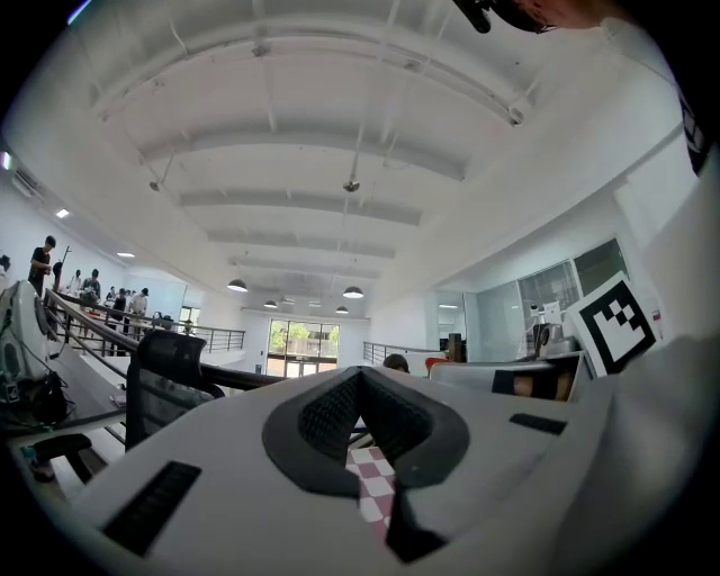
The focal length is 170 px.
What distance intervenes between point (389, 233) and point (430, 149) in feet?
8.07

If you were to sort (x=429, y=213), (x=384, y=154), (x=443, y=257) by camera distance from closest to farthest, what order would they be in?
(x=384, y=154) < (x=443, y=257) < (x=429, y=213)

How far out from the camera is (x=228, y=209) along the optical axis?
11.289 ft

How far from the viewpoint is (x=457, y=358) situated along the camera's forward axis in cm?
254.6

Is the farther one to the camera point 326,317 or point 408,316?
point 326,317

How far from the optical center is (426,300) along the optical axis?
13.162 ft

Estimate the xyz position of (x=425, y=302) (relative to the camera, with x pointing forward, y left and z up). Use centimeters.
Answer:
(400.2, -164.9, -40.4)

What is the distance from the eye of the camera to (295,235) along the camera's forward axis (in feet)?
15.37

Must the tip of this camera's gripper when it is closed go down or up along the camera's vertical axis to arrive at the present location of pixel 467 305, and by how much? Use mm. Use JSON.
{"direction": "down", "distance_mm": 496}

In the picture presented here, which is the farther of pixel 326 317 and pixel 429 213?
pixel 326 317

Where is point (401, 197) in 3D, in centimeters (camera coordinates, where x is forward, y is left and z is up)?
(323.8, -87.7, 183.4)

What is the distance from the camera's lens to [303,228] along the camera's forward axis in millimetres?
4374

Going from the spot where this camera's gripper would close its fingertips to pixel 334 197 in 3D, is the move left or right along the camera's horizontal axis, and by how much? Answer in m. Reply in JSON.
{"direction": "left", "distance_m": 0.522}

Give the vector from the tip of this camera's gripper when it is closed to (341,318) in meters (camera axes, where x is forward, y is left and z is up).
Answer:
(8.052, 0.853, -1.574)

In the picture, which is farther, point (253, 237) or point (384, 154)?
point (253, 237)

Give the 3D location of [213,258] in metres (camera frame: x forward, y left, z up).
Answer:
(4.739, 4.981, 0.944)

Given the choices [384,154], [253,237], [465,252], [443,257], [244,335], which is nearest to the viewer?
[384,154]

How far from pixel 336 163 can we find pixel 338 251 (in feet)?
8.77

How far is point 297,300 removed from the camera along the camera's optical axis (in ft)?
25.76

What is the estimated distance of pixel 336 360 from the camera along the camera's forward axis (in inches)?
315.87

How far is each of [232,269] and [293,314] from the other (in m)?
3.38

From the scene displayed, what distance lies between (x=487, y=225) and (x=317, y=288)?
694.6 centimetres

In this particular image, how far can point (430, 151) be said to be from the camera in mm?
2113

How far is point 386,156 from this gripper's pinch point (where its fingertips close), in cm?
283.1

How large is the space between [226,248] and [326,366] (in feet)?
22.59

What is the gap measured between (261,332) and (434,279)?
318.99 inches

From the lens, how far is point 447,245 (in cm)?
297.5
